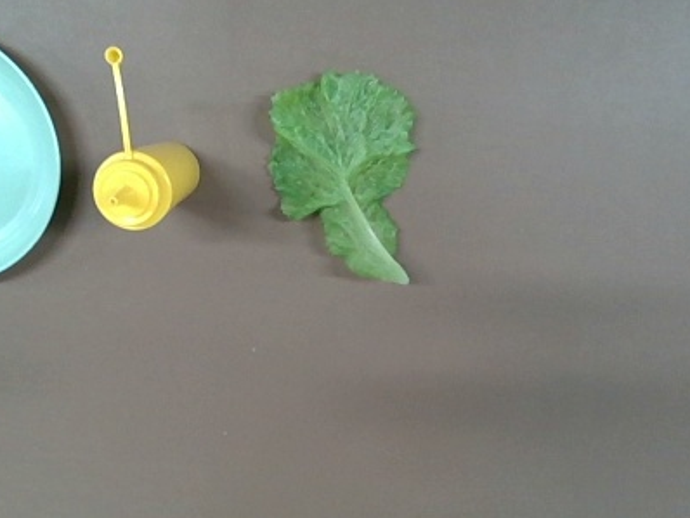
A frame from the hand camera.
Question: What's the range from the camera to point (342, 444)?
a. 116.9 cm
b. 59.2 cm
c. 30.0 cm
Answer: b

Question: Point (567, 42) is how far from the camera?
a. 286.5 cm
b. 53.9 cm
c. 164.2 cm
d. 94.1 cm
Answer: b

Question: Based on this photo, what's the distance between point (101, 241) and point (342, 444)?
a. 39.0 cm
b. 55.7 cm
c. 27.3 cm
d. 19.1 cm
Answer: c

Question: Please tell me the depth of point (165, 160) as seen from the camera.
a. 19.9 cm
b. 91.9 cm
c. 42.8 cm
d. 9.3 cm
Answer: c

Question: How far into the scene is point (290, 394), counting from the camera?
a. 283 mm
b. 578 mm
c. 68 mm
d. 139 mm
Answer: b

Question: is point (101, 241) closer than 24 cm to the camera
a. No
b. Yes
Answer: a

